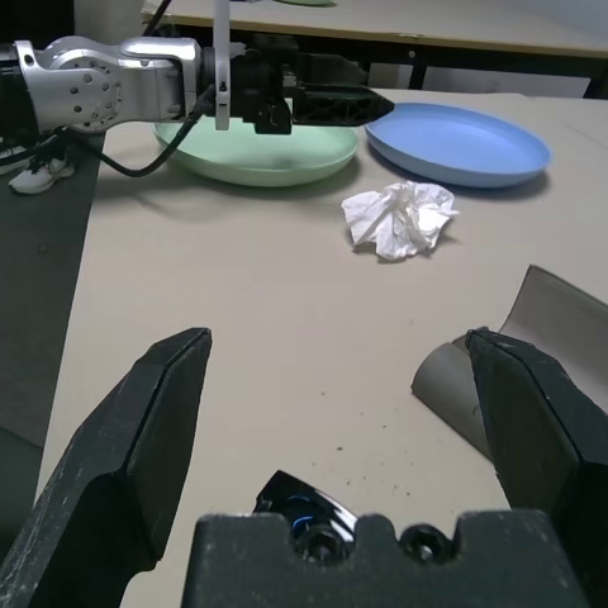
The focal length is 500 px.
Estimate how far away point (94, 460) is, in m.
0.08
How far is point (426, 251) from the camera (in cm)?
35.7
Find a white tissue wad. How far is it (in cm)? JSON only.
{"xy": [403, 215], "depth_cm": 35.1}
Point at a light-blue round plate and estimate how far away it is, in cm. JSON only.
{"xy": [449, 145], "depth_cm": 52.8}
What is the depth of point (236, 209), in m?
0.37
